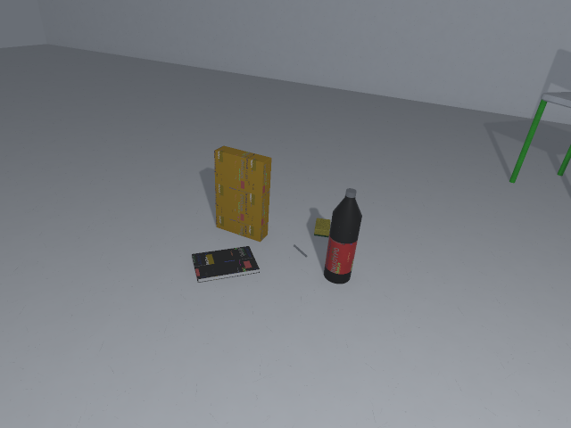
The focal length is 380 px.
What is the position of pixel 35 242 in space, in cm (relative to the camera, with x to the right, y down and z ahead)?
(-85.2, 9.6, 131.1)

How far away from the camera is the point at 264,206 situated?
1347mm

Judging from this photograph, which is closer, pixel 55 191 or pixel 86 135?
pixel 55 191

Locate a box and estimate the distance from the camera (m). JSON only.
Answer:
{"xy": [242, 192], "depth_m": 1.337}

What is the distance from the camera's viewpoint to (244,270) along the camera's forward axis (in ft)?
4.04

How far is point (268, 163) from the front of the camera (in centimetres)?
127.8

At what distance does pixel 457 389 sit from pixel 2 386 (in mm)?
1038

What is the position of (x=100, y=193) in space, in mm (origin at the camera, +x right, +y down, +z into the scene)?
(-785, -85, 1633)

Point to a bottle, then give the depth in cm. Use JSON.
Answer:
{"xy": [343, 239], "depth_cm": 114.3}

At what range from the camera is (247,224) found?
1.39 meters

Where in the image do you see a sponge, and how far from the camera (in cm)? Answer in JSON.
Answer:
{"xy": [322, 227], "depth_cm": 145.9}

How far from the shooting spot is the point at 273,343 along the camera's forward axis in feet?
3.29

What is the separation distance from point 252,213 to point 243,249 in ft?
0.43

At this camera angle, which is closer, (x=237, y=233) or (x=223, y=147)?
(x=223, y=147)

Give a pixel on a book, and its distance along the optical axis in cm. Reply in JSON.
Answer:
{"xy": [224, 264], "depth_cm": 125.1}

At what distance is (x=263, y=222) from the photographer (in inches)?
54.27

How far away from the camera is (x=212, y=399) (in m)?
0.85

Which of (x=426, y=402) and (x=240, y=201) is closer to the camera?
(x=426, y=402)

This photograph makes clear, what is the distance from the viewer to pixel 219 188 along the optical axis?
137.5cm

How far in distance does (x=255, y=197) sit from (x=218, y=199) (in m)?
0.16

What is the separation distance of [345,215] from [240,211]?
0.43m
